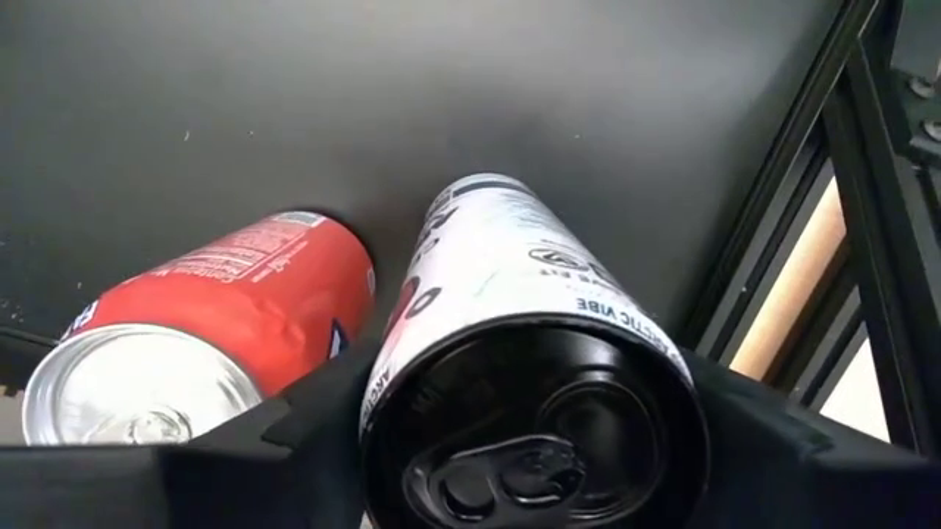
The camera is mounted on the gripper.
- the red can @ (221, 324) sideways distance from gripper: left: 6.7 cm
